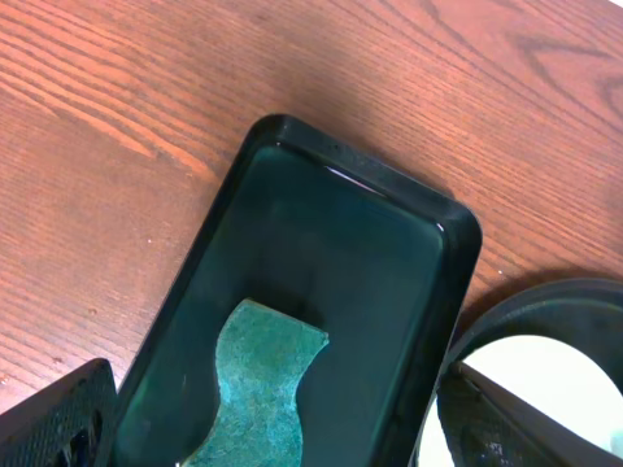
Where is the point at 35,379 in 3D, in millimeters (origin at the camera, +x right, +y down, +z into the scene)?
(-182, 97, 262)

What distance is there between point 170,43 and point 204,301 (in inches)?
8.23

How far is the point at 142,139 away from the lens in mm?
311

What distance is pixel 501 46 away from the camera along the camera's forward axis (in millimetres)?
415

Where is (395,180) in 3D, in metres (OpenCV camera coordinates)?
(0.063, -0.040, 0.329)

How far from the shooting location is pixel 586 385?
0.358m

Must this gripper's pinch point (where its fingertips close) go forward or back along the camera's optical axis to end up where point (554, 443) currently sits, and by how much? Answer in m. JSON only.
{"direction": "back", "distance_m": 0.032}

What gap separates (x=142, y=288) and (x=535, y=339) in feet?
1.015

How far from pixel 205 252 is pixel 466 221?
19.5 cm

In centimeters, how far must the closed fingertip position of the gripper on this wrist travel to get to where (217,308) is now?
21.2

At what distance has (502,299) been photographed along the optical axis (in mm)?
362

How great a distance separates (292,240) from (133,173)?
130 millimetres

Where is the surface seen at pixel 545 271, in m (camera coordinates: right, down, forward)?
(0.201, 0.033, 0.378)

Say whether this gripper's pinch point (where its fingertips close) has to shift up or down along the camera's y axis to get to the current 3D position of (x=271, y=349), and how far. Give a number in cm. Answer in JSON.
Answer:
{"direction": "down", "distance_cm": 4.4}

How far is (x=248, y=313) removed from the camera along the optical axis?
282 millimetres

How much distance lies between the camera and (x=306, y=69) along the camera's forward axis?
358 mm

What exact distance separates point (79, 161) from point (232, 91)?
13.0 centimetres

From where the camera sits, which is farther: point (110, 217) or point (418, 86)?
point (418, 86)

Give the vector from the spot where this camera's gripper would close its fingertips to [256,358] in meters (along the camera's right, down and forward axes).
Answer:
(-0.028, 0.049, 0.182)

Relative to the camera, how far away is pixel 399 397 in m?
0.313

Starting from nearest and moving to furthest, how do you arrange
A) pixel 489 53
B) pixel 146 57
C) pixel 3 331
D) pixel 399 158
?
pixel 3 331, pixel 146 57, pixel 399 158, pixel 489 53

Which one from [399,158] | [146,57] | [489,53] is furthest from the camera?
[489,53]

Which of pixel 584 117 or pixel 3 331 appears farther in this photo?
pixel 584 117

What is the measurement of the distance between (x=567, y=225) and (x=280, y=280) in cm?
26.8

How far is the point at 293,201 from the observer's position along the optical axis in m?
0.328

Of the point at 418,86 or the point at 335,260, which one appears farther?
the point at 418,86

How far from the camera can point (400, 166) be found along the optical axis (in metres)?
0.363
